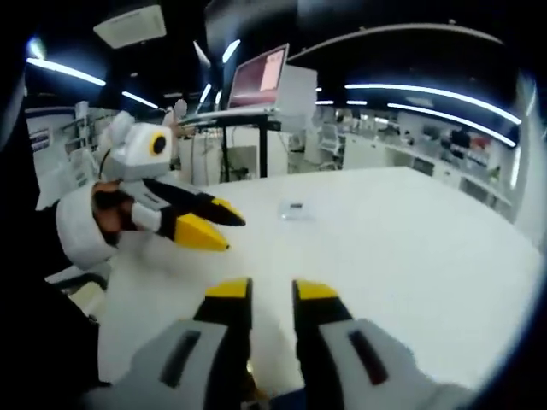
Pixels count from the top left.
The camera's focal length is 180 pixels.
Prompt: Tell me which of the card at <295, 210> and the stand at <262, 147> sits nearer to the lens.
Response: the card

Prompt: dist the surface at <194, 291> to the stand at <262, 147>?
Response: around 26.3in

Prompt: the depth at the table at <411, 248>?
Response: around 8.1in

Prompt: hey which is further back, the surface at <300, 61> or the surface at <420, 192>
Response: the surface at <300, 61>

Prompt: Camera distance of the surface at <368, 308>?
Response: around 5.2in

